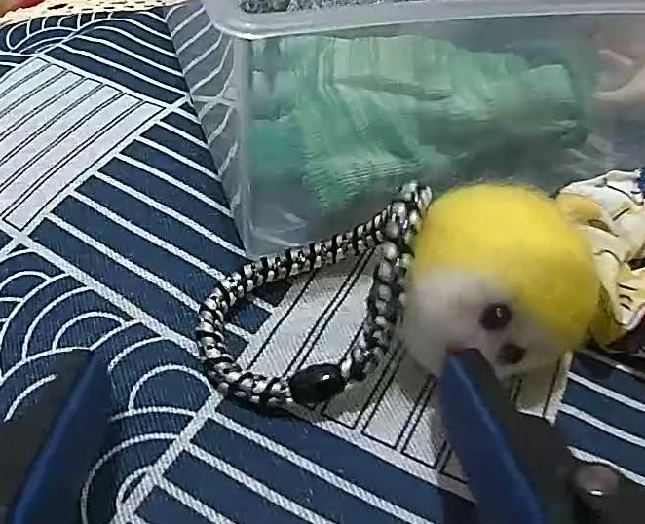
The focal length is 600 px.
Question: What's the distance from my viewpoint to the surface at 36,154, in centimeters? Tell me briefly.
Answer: The estimated depth of the surface at 36,154 from the camera is 18.0 centimeters.

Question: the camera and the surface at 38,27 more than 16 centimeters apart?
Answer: Yep.

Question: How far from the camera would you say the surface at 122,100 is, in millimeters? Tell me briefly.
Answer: The surface at 122,100 is at a depth of 202 millimeters.

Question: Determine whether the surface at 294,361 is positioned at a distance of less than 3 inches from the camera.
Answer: Nope.

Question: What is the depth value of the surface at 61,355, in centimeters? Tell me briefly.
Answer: Along the camera's viewing axis, the surface at 61,355 is 13.4 centimeters out.

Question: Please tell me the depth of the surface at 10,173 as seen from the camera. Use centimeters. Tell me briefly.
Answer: The surface at 10,173 sits 17.3 centimeters from the camera.

